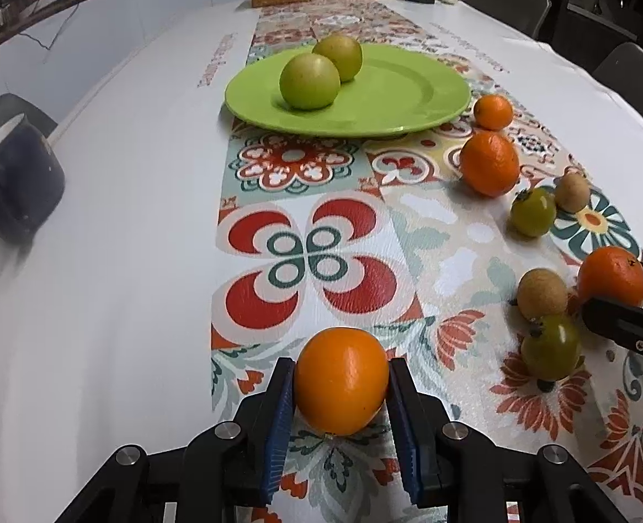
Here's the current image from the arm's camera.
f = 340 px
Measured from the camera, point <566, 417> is 111 mm away.
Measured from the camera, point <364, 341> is 103 mm away.
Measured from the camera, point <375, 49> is 328 mm away.
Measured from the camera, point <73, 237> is 203 mm away.
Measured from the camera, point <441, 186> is 203 mm away.
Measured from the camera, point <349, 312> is 153 mm away.
